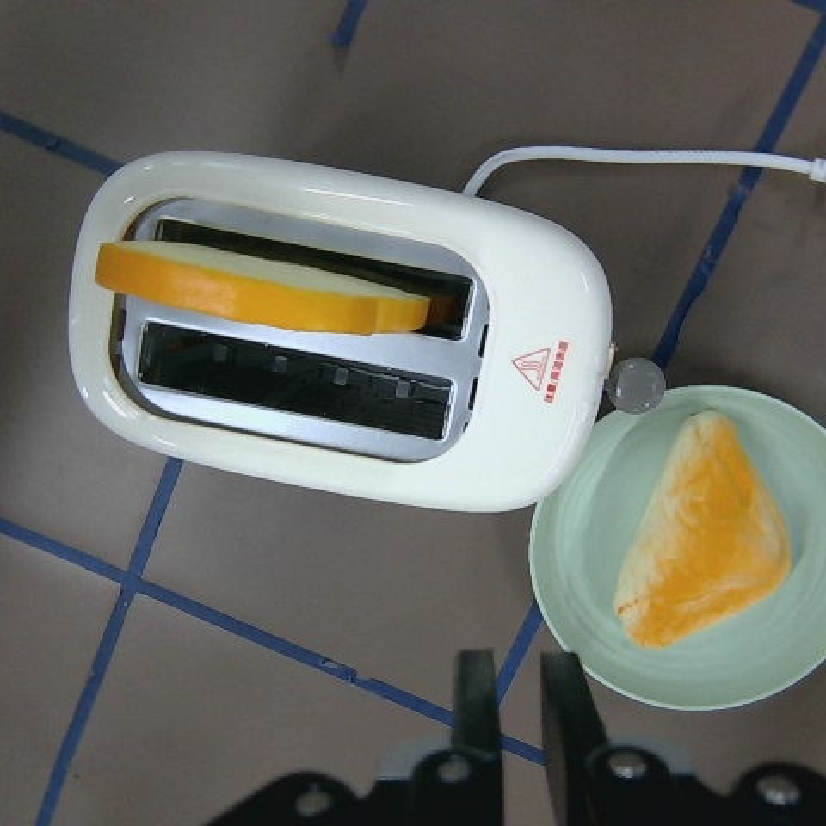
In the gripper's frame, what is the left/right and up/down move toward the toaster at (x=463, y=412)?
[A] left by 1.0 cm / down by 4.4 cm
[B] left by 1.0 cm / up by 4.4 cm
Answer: [B] left by 1.0 cm / up by 4.4 cm
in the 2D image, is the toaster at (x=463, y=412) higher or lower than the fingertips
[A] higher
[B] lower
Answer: [A] higher
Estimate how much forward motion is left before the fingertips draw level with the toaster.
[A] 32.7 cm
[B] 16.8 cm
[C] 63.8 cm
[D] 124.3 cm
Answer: [B] 16.8 cm
